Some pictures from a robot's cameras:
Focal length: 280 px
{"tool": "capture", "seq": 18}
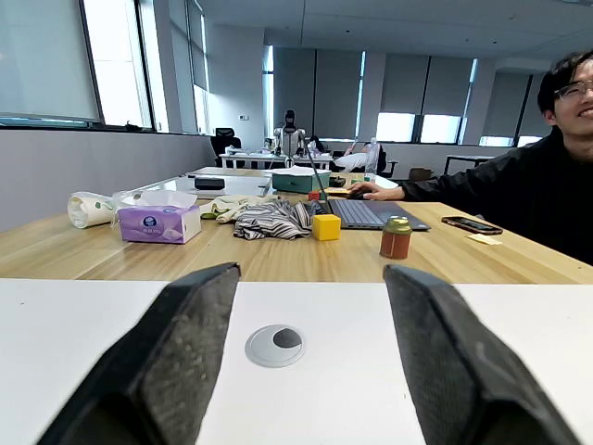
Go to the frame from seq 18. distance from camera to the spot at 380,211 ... 0.792 m
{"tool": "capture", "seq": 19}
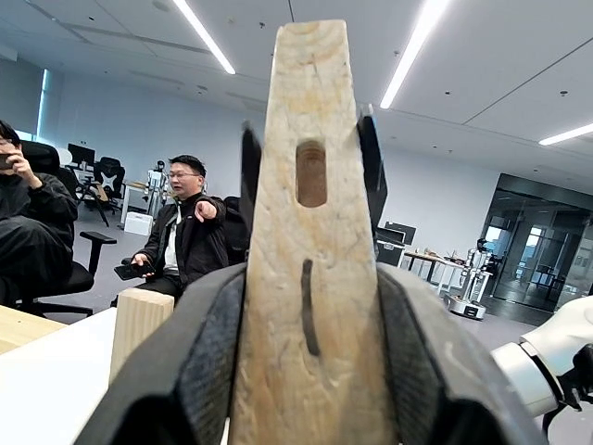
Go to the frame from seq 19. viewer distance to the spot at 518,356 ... 0.296 m
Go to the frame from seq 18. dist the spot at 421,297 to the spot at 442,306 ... 0.006 m
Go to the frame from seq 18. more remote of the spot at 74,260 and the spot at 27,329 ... the spot at 74,260
